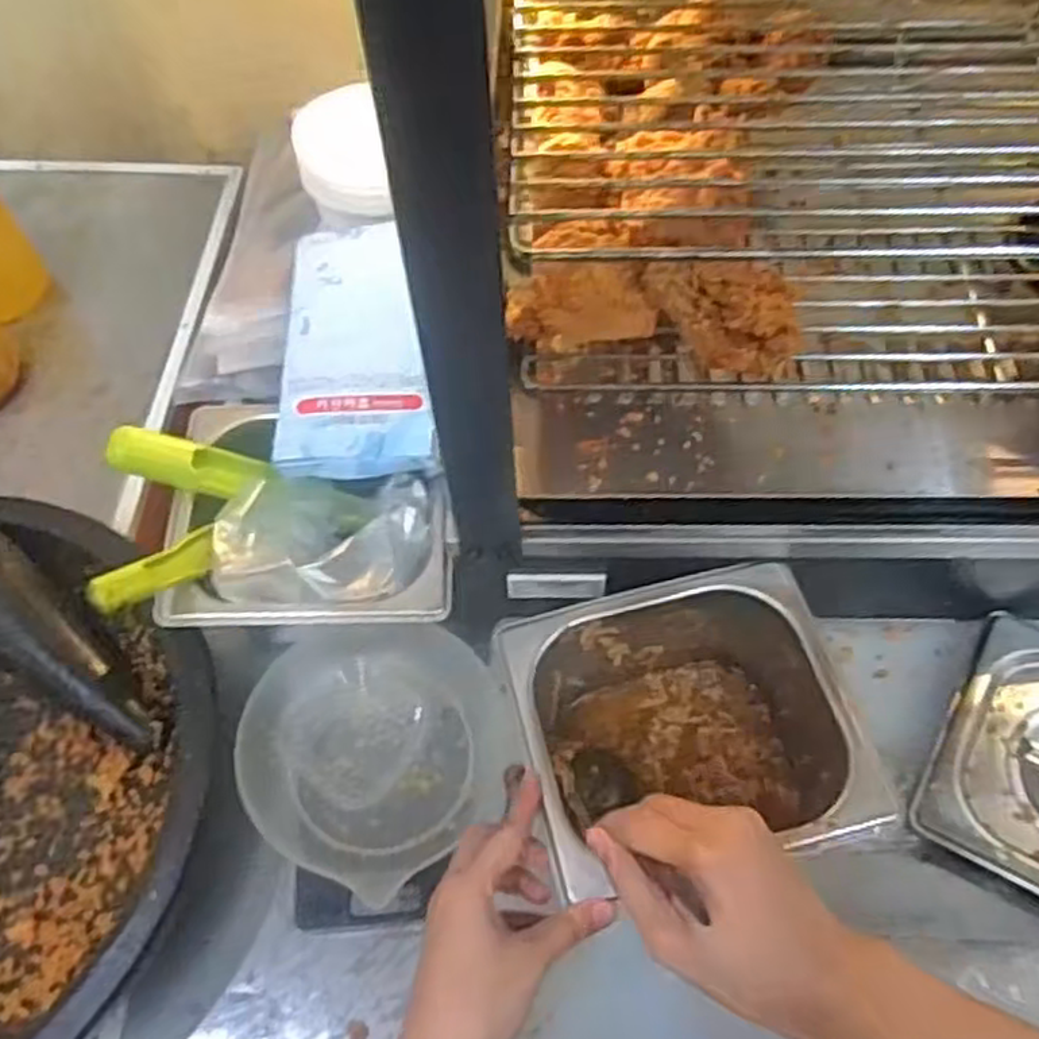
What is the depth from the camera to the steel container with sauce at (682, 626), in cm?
51.5
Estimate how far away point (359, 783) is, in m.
0.529
